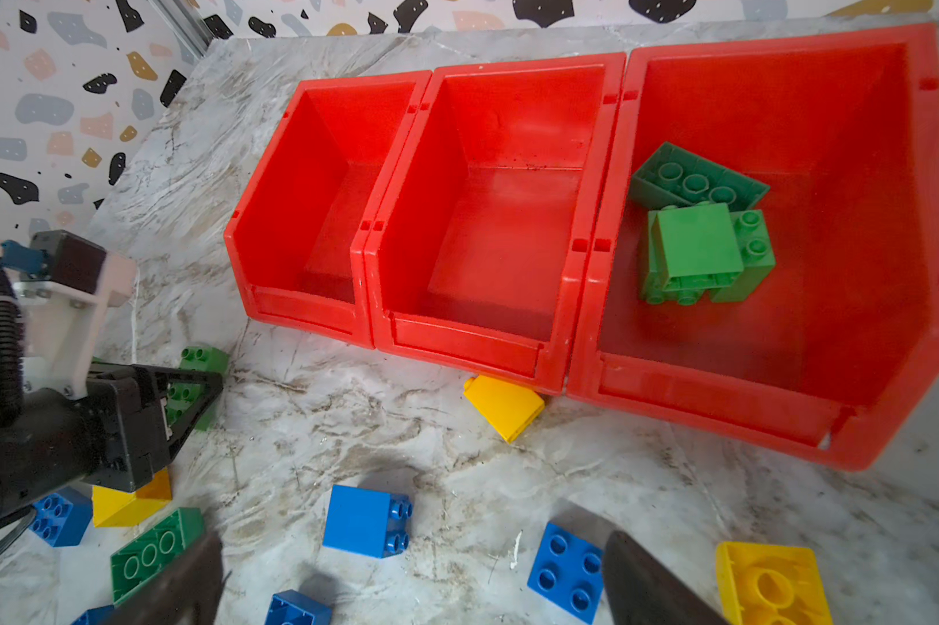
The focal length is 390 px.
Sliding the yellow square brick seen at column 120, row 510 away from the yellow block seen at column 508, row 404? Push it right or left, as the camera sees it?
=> left
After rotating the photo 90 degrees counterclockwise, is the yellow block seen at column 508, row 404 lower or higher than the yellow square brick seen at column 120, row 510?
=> higher
